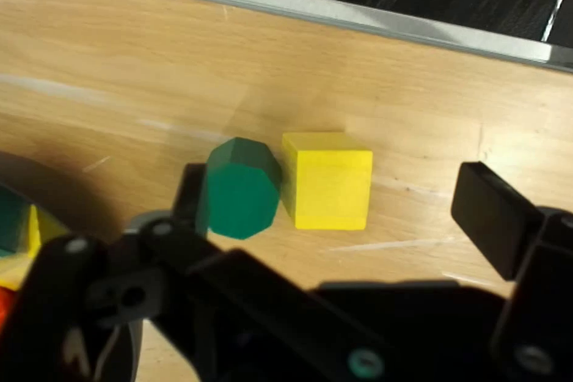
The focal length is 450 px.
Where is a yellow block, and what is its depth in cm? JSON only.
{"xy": [327, 161], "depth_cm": 19.7}
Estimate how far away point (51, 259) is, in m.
0.099
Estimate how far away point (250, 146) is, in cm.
22.0
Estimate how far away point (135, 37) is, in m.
0.215
